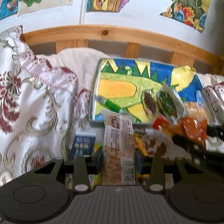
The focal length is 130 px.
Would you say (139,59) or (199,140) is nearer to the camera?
(199,140)

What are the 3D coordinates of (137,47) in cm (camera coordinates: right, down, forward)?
(9.2, -23.9, 42.3)

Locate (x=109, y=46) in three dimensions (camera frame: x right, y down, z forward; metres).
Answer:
(-0.011, -0.241, 0.424)

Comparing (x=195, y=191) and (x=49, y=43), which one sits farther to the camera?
(x=49, y=43)

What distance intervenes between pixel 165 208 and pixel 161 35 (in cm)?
50.0

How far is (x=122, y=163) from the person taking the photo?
124 millimetres

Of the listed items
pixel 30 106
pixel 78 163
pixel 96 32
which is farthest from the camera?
pixel 96 32

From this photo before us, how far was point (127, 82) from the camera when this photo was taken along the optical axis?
0.394 meters

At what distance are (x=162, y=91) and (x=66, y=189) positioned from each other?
1.055 feet

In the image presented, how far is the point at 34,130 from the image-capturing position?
0.680 feet

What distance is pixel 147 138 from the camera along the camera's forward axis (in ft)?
0.923

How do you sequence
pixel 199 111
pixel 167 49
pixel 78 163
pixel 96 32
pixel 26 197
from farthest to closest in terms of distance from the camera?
pixel 167 49 > pixel 96 32 > pixel 199 111 > pixel 78 163 > pixel 26 197

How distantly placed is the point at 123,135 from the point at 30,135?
17.0cm

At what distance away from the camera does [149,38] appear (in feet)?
1.301

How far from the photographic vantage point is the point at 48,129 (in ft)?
0.754

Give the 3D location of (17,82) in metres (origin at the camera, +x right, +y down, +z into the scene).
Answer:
(-0.252, -0.082, 0.267)

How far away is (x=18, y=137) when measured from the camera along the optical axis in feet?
0.632

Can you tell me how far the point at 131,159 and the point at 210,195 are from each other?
97 millimetres

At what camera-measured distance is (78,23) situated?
401 mm

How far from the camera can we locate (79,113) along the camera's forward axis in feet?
1.037

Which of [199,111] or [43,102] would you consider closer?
[43,102]

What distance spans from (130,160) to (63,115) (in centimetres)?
19.1

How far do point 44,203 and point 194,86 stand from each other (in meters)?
0.490
